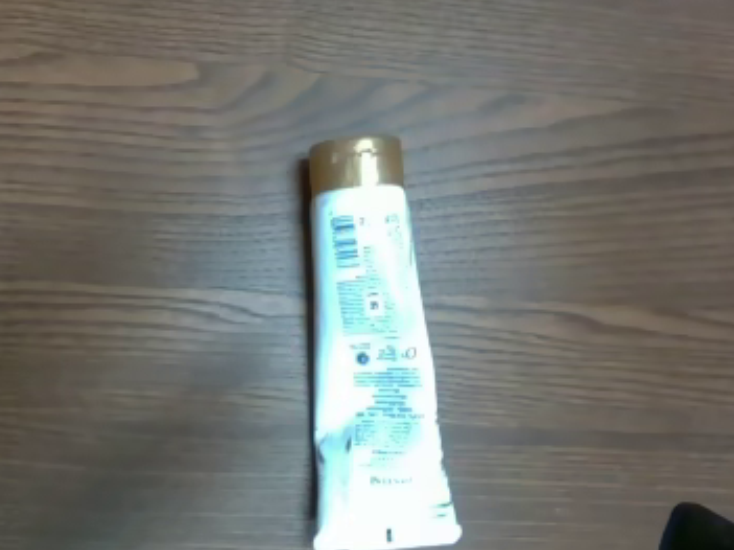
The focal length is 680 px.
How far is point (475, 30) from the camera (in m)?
0.387
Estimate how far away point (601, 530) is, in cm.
38.7
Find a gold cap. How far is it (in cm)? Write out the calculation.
Pixel: (358, 164)
Edge pixels: (309, 169), (400, 158)
Size in the image = sqrt((400 - 309)^2 + (169 - 158)^2) = 92 px
Actual size ≈ 4.5 cm
Depth = focal length * actual size / size in the image = 680 * 4.5 / 92 = 33.3 cm
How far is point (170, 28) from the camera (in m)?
0.365
